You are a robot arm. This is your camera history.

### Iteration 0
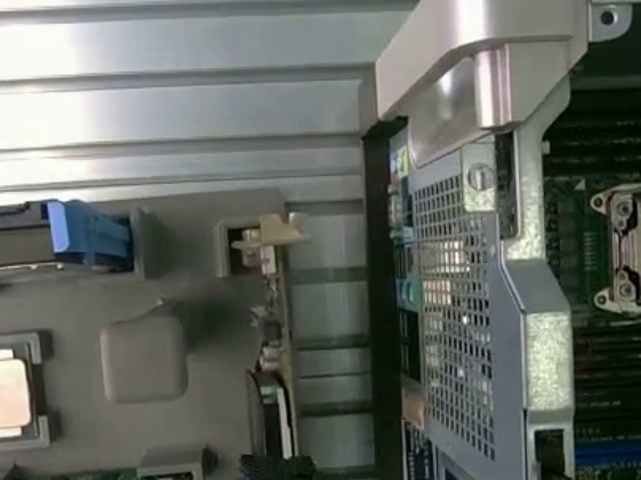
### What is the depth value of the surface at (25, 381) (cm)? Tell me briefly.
Roughly 32.4 cm from the viewpoint.


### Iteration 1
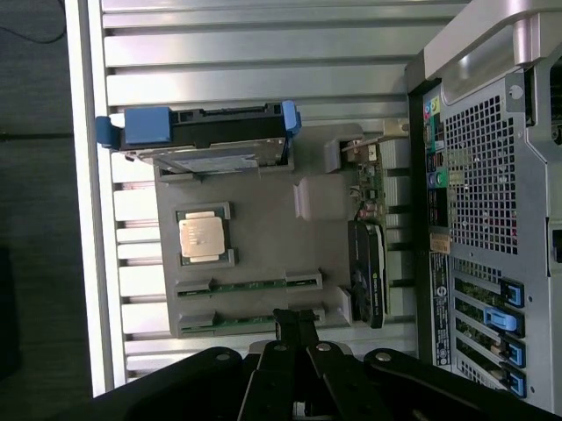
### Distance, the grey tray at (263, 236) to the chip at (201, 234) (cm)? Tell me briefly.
6.3 cm or so.

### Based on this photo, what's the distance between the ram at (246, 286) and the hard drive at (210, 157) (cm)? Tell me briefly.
Around 15.3 cm.

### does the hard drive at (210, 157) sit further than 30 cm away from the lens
no


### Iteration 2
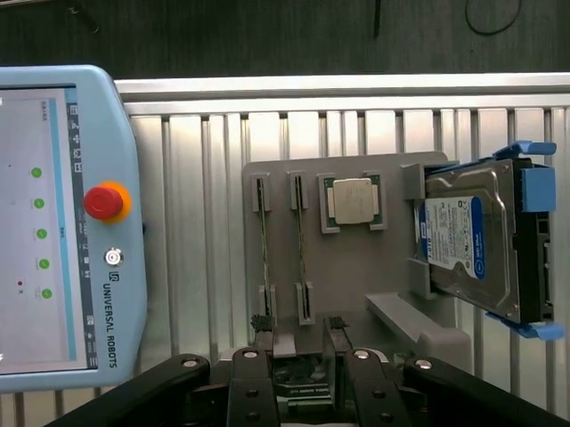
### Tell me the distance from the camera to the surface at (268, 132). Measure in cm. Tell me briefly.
About 35.7 cm.

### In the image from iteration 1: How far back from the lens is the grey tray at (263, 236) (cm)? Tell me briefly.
About 35.7 cm from the camera.

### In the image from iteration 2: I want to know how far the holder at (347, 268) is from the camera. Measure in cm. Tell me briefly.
Somewhere near 35.4 cm.

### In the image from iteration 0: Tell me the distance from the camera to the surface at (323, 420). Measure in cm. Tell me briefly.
Maybe 37.0 cm.

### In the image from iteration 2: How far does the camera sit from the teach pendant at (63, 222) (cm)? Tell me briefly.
Roughly 31.8 cm from the viewpoint.

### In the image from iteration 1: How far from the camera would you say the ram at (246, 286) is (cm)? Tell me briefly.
Roughly 34.5 cm from the viewpoint.

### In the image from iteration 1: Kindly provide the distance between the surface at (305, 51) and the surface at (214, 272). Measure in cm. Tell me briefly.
It's about 25.0 cm.

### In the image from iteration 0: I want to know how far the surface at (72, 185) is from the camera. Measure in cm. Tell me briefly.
That's 35.5 cm.

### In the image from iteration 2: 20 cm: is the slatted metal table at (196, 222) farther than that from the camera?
yes

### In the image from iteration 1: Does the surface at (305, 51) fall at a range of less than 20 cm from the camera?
no

